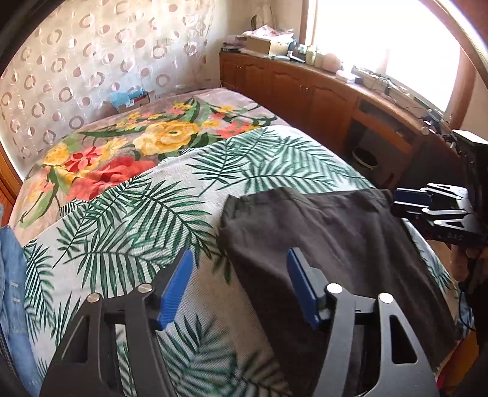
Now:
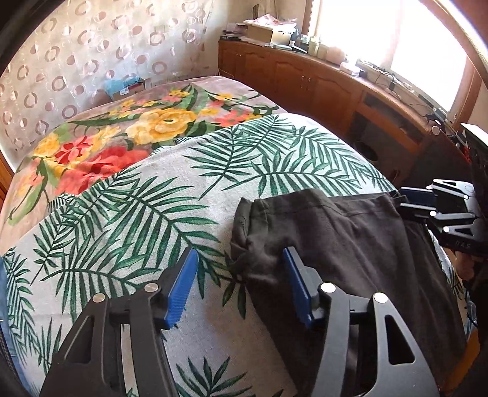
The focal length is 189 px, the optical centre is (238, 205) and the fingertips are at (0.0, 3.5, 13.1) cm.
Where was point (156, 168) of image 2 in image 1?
[164, 174]
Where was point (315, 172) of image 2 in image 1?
[294, 174]
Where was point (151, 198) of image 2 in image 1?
[160, 196]
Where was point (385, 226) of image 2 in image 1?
[356, 217]
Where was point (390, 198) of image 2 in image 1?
[364, 194]
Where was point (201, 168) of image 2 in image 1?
[200, 174]
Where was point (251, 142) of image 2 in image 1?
[241, 152]
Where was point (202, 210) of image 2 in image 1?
[200, 204]
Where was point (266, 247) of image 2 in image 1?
[246, 229]
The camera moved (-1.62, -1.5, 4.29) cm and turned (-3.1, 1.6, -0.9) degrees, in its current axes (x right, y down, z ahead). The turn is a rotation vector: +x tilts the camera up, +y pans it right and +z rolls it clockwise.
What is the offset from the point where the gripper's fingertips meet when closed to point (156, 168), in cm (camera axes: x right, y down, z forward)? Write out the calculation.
In image 1: (164, 174)
Lens distortion: small
Corrected for the turn = (164, 174) rotated by (3.1, -1.6, 0.9) degrees = (158, 162)
Parallax in y = 162 - 168 = -6 px, too small to triangulate
Depth ≈ 17.0 cm
Right of the camera ≈ -8.0 cm
Down from the camera ≈ -3.7 cm
Offset = (right, down, depth) - fingertips = (-8.0, -3.7, 17.0) - (0.0, 3.5, 13.1) = (-8.0, -7.2, 3.9) cm
Would closing now pinch that exact spot? no
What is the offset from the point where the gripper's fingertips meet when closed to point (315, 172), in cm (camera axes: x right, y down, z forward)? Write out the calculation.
In image 1: (294, 174)
Lens distortion: too large to triangulate
Depth ≈ 18.3 cm
Right of the camera ≈ 8.0 cm
Down from the camera ≈ -3.5 cm
Offset = (right, down, depth) - fingertips = (8.0, -3.5, 18.3) - (0.0, 3.5, 13.1) = (8.0, -7.0, 5.2) cm
Would closing now pinch that exact spot? no
